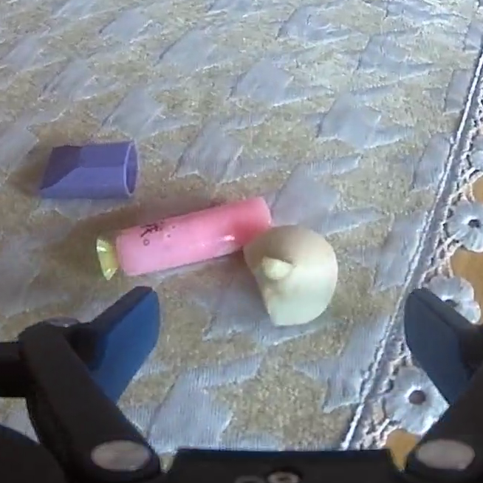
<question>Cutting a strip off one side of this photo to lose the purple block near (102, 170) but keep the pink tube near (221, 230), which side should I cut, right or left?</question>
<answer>left</answer>
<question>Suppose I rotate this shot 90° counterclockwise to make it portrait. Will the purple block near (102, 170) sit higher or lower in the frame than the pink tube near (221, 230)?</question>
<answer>lower</answer>
